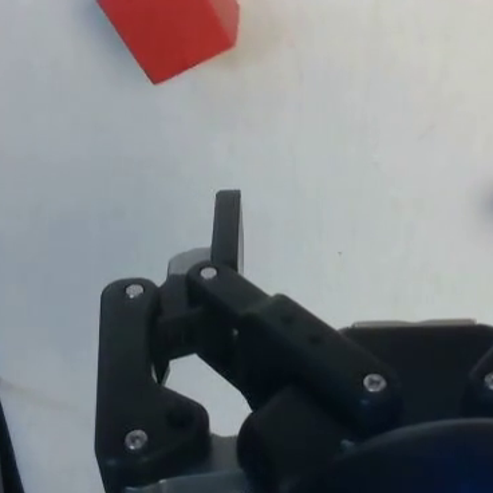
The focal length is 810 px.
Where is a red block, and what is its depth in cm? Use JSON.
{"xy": [168, 24], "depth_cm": 39.7}
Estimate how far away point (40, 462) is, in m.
0.704
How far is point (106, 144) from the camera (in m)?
0.500
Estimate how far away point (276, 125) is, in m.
0.490
